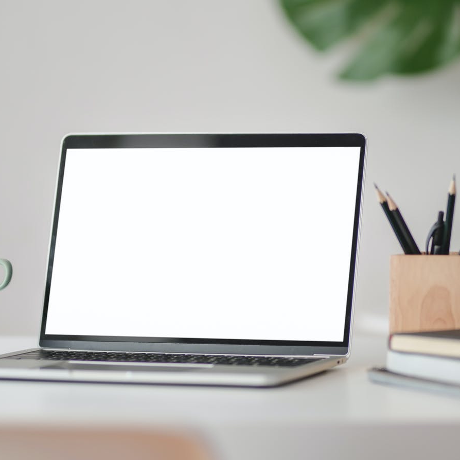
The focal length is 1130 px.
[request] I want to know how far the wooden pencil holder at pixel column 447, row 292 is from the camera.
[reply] 1.001 m
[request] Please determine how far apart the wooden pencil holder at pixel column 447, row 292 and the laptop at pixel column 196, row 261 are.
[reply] 0.231 m
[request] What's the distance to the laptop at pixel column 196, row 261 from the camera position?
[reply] 1.046 m
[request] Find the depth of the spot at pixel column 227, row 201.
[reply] 1.056 m
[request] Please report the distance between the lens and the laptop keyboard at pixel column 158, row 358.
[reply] 0.965 m
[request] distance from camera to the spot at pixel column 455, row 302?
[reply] 1.000 m
